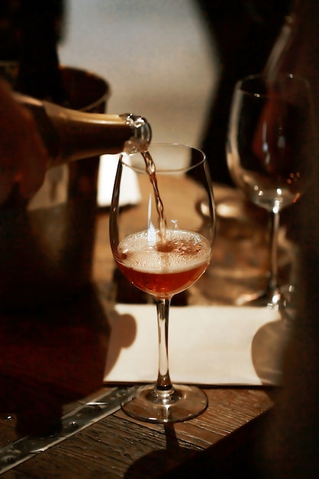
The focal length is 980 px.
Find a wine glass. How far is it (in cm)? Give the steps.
Position in the image: (164, 256)
Opposite edges: (164, 144), (164, 421)
Size in pixels = 421 - 144 = 277 px
Physical size ≈ 20.5 cm
Distance from the camera = focal length · physical size / size in pixels = 980 · 20.5 / 277 = 72.5 cm
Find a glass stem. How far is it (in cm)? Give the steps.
Position in the image: (163, 346)
Opposite edges: (162, 299), (164, 391)
Size in pixels = √((164 - 162)² + (391 - 299)²) = 92 px
Physical size ≈ 6.9 cm
Distance from the camera = focal length · physical size / size in pixels = 980 · 6.9 / 92 = 73.5 cm
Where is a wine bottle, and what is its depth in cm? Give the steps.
Position in the image: (85, 131)
Opposite edges: (14, 96), (149, 141)
Size in pixels = √((149 - 14)² + (141 - 96)²) = 142 px
Physical size ≈ 10.9 cm
Distance from the camera = focal length · physical size / size in pixels = 980 · 10.9 / 142 = 75.2 cm
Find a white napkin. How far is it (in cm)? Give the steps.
Position in the image: (197, 344)
Opposite edges: (110, 344), (281, 346)
Size in pixels = √((281 - 110)² + (346 - 344)²) = 171 px
Physical size ≈ 14.0 cm
Distance from the camera = focal length · physical size / size in pixels = 980 · 14.0 / 171 = 80.2 cm
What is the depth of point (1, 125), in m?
0.75
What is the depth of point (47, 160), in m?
0.76
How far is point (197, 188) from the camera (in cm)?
72.5
